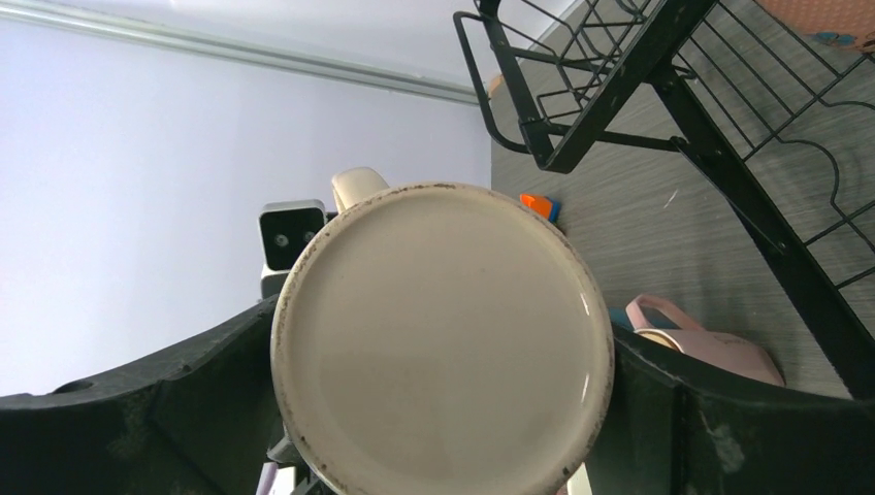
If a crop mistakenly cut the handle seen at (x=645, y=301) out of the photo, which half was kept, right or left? left
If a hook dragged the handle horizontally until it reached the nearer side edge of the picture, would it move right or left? right
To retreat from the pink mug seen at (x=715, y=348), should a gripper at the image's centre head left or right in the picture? left
